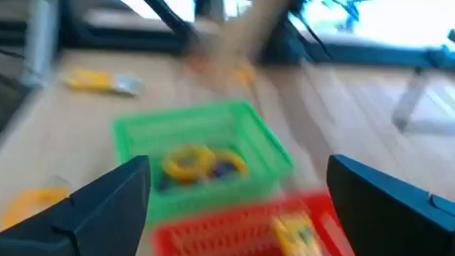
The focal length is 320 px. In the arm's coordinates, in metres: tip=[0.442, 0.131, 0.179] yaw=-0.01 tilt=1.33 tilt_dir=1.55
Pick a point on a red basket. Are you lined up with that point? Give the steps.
Red basket: pixel (219, 251)
Where the gripper would land if lowered straight down: below the image
Offset right in the image ≈ -0.002 m
Offset up in the image ≈ 0.073 m
Image right, in the arm's axes = (cos(yaw), sin(yaw)) = (cos(-0.01), sin(-0.01)) = (1.000, -0.010)
Image up, in the arm's axes = (-sin(yaw), cos(yaw)) = (0.010, 1.000)
Move = offset right · image right + offset up · image up = -0.002 · (1.000, -0.010) + 0.073 · (0.010, 1.000) = (-0.001, 0.073) m
New position = tip + move = (0.442, 0.131) + (-0.001, 0.073) = (0.441, 0.204) m
Length of the move = √((-0.001)² + 0.073²) = 0.073 m
Lined up (within 0.02 m)? 0.073 ≥ 0.02, so no
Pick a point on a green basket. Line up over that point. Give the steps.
Green basket: pixel (223, 126)
Where the gripper would land if lowered straight down: below the image
Offset right in the image ≈ 0.004 m
Offset up in the image ≈ 0.220 m
Image right, in the arm's axes = (cos(yaw), sin(yaw)) = (cos(-0.01), sin(-0.01)) = (1.000, -0.010)
Image up, in the arm's axes = (-sin(yaw), cos(yaw)) = (0.010, 1.000)
Move = offset right · image right + offset up · image up = 0.004 · (1.000, -0.010) + 0.220 · (0.010, 1.000) = (0.006, 0.220) m
New position = tip + move = (0.442, 0.131) + (0.006, 0.220) = (0.448, 0.351) m
Length of the move = √(0.006² + 0.220²) = 0.220 m
Lined up already (within 0.02 m)? 0.220 ≥ 0.02, so no
